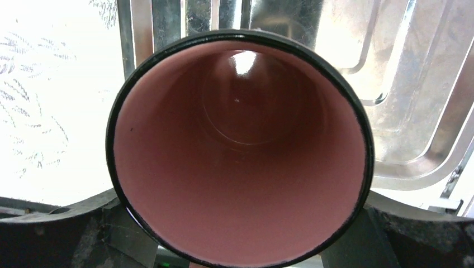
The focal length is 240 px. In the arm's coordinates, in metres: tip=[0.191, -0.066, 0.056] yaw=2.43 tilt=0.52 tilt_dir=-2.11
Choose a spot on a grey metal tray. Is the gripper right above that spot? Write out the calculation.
Grey metal tray: pixel (396, 44)
Where the gripper would land: (238, 166)
Error right in the picture ≈ 0.104 m
Error up in the picture ≈ 0.070 m
Picture right, in the arm's axes = (cos(yaw), sin(yaw)) = (cos(2.43), sin(2.43)) = (-0.757, 0.653)
Picture up, in the arm's axes = (-sin(yaw), cos(yaw)) = (-0.653, -0.757)
Move = error right × picture right + error up × picture up = 0.104 × (-0.757, 0.653) + 0.070 × (-0.653, -0.757) = (-0.124, 0.015) m
Goal = tip + move = (0.191, -0.066) + (-0.124, 0.015) = (0.067, -0.051) m
Length of the move = √((-0.124)² + 0.015²) = 0.125 m
Lined up (within 0.02 m)? 0.125 ≥ 0.02, so no
